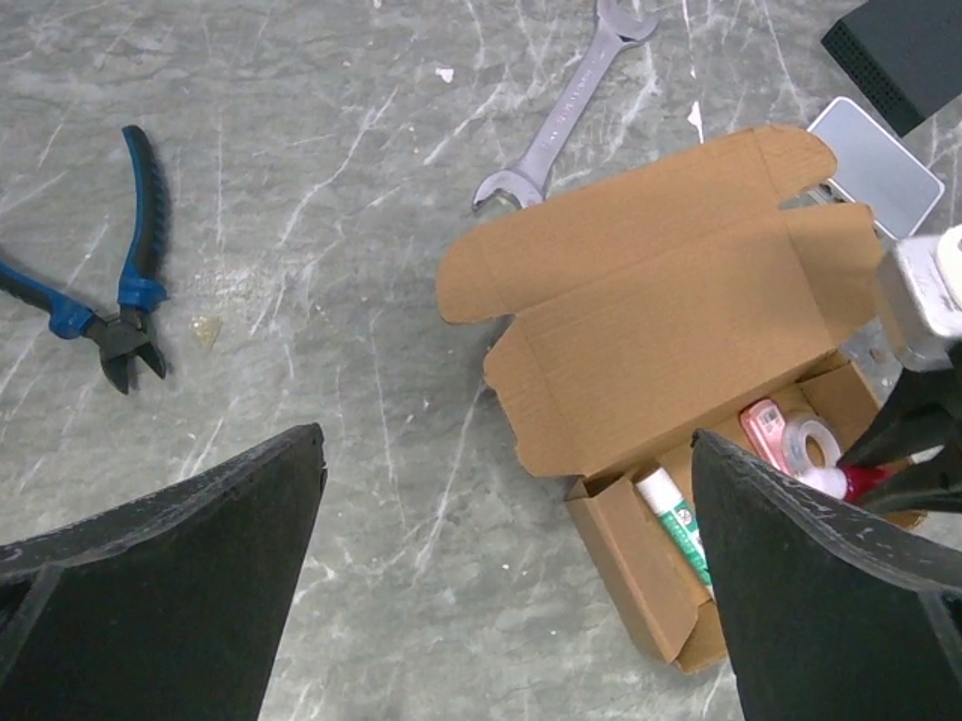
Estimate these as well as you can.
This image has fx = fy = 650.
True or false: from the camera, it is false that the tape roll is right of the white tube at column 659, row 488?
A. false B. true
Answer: A.
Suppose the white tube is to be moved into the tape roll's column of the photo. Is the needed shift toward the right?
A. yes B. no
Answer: A.
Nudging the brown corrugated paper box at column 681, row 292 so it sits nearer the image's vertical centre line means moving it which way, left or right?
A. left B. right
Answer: A.
